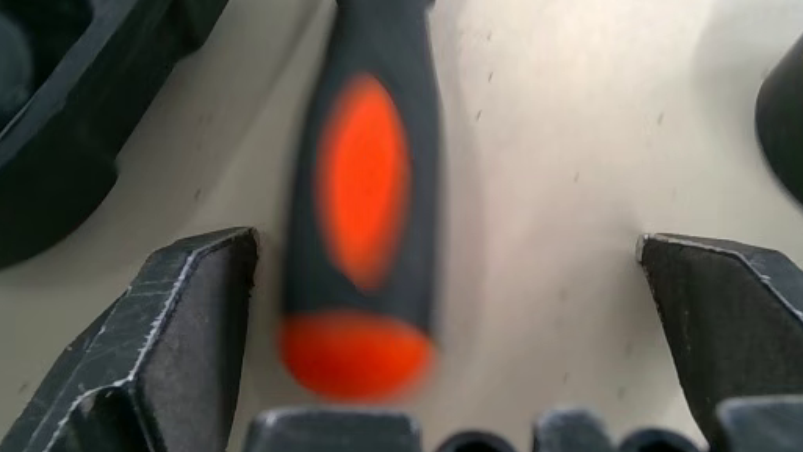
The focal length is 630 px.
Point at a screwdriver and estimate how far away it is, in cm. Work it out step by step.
Pixel: (362, 222)
Endpoints: (304, 127), (439, 132)
Span in the image = √((439 − 304)² + (132 − 127)²) = 135 px
Real span ≈ 2.2 cm
Distance from the camera = focal length × real span ÷ span in the image = 630 × 2.2 ÷ 135 = 10.3 cm
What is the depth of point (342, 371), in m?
0.09
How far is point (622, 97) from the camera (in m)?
0.12
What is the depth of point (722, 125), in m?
0.12
